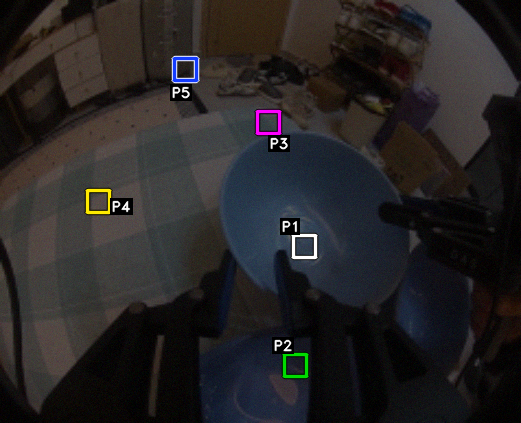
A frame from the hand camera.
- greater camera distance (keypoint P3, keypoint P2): Keypoint P3.
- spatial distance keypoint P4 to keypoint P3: 0.362m.
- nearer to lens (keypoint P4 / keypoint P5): Keypoint P4.
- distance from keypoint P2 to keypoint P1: 0.141m.
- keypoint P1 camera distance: 0.235m.
